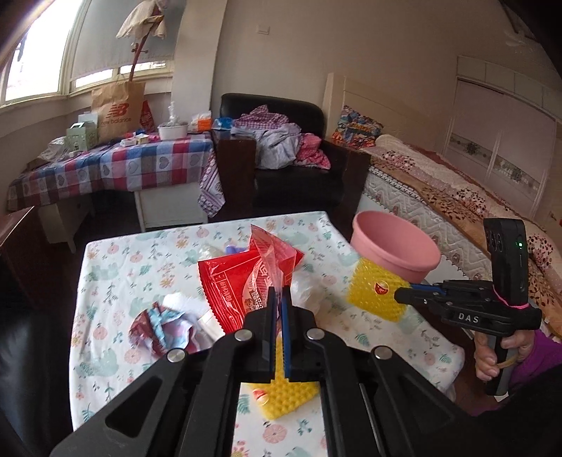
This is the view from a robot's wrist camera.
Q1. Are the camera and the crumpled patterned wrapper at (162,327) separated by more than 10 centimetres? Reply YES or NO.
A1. YES

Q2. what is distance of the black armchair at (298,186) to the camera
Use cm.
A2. 111.1 centimetres from the camera.

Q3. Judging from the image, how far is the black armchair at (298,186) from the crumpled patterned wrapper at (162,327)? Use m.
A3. 1.008 metres or so.

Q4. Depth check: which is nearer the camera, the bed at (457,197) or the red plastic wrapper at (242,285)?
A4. That would be the red plastic wrapper.

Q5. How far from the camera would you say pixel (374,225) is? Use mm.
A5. The camera is 519 millimetres from pixel (374,225).

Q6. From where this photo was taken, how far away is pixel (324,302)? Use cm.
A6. Roughly 30.6 centimetres from the viewpoint.

